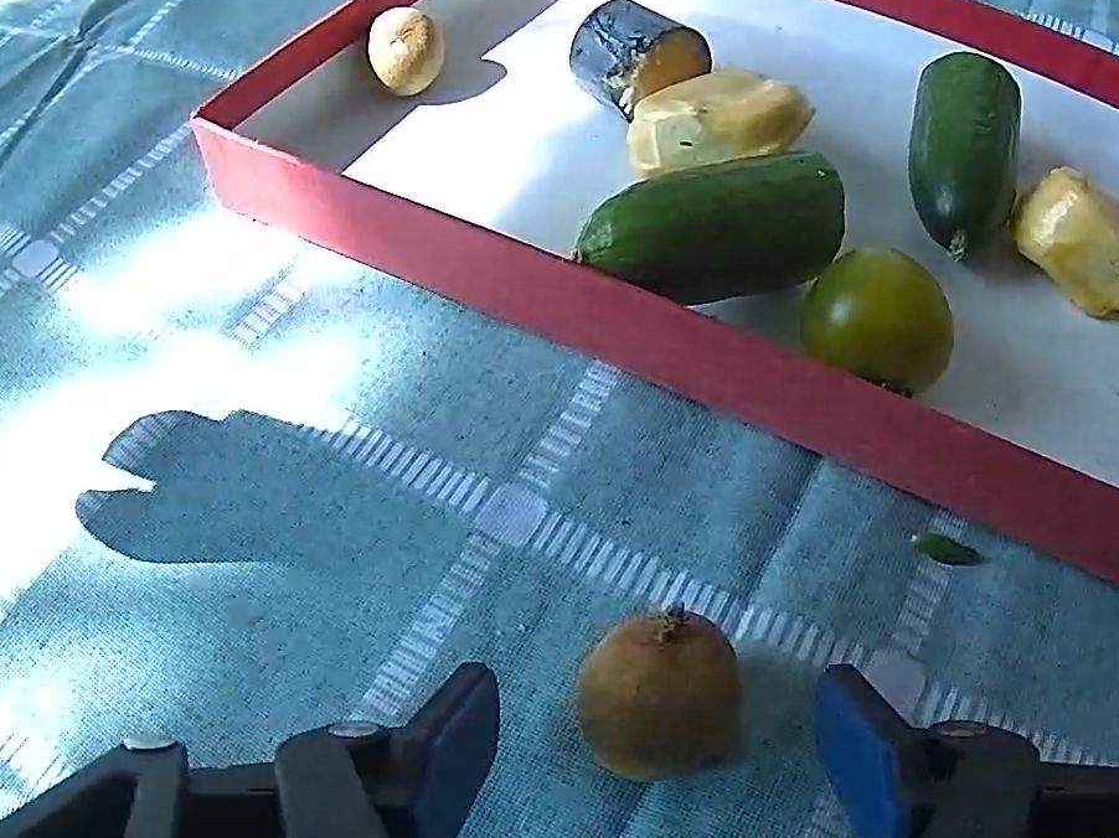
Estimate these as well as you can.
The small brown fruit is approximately 2.9 centimeters in width.
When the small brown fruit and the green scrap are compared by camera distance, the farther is the green scrap.
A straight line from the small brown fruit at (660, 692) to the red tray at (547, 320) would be 9.8 centimeters long.
